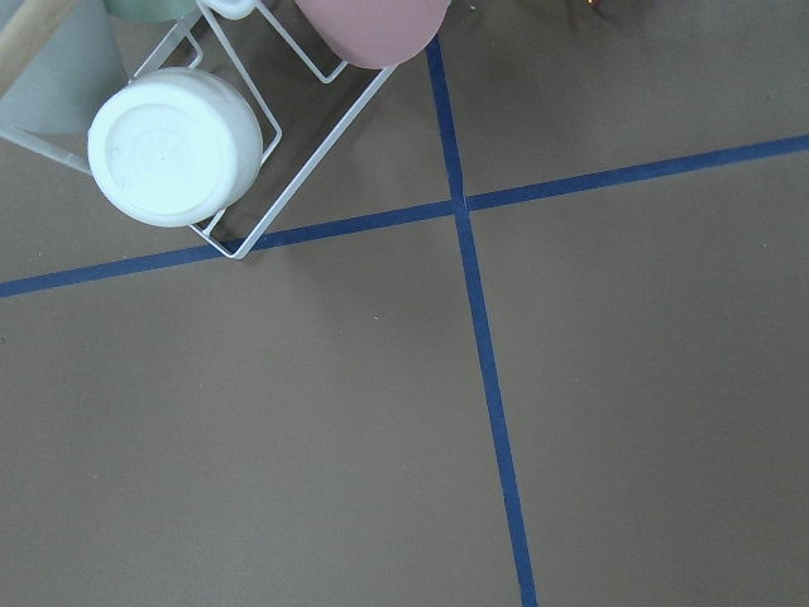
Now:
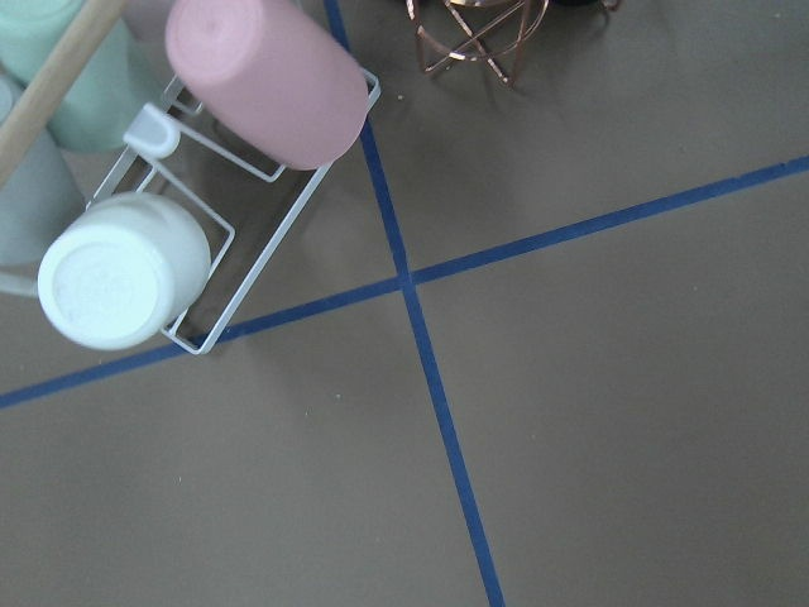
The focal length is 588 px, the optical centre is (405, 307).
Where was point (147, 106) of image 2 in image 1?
out of view
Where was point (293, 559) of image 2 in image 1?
[312, 481]
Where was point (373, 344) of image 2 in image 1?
[417, 269]
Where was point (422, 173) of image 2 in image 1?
[489, 92]
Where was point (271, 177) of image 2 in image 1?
[326, 78]
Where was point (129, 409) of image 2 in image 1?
[153, 310]
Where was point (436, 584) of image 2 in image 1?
[457, 520]
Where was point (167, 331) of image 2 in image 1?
[201, 231]
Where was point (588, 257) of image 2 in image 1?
[655, 200]
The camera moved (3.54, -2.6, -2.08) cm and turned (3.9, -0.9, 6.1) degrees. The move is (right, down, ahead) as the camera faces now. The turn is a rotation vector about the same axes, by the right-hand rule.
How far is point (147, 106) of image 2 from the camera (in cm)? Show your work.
In image 1: out of view, so can't triangulate
Depth by eye ≈ 27.4 cm
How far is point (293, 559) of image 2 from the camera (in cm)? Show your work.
In image 1: (312, 481)
Lens distortion: small
Corrected for the turn = (312, 481) rotated by (-3.9, 0.9, -6.1) degrees = (341, 534)
Shift in x = 341 - 293 = 48 px
Pixels from centre = 341 - 405 = -64 px
Depth = (focal length * move right - pixels from centre * move ahead) / shift = (588 * 3.54 - (-64) * (-2.08)) / 48 = (2081.52 - 133.12) / 48 = 1948.4 / 48 = 40.6 cm
